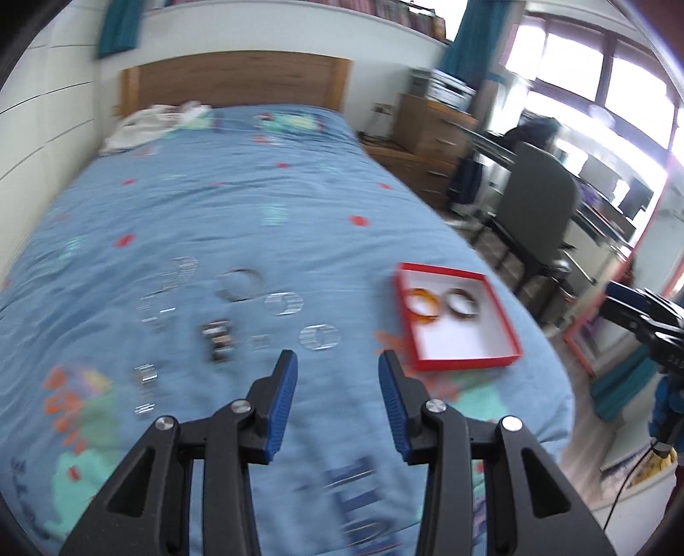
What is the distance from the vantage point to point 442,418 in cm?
7.0

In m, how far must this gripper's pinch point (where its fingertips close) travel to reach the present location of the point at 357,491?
0.229

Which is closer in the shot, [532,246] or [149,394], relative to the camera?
[149,394]

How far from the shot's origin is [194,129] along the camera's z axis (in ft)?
3.285

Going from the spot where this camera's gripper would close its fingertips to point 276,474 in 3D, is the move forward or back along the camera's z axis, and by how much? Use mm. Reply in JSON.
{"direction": "forward", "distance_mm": 104}

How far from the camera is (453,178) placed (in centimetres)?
162.2

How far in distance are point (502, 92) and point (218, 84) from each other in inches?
80.16

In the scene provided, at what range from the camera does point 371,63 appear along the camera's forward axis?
1.353 meters

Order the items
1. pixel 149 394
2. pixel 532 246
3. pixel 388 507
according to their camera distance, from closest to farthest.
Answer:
pixel 388 507, pixel 149 394, pixel 532 246

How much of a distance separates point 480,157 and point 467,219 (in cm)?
55.0

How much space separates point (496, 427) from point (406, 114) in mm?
2074

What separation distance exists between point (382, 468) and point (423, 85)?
6.781 feet

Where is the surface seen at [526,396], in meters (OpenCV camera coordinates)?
(0.325, 0.187, 0.339)

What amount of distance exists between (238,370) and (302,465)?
146 mm

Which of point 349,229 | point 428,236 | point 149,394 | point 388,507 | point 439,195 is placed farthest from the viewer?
point 439,195

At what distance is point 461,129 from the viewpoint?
1335 mm

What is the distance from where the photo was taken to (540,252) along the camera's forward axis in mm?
877

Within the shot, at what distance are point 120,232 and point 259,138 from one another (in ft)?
2.677

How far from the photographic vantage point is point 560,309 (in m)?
1.158

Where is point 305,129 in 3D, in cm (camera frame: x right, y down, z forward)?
(-17.1, -82.3, 117.7)

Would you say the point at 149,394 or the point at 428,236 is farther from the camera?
the point at 428,236

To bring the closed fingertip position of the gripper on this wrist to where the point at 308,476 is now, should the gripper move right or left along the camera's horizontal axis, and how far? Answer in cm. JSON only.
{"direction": "left", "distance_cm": 3.3}

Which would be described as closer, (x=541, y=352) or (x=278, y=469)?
(x=278, y=469)

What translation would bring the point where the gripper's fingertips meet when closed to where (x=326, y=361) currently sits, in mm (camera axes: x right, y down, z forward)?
(-16, 64, 215)

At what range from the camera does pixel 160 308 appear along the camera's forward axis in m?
0.342

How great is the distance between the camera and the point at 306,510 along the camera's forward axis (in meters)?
0.212

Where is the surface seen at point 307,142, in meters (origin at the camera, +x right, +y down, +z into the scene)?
(-0.146, -0.691, 1.102)
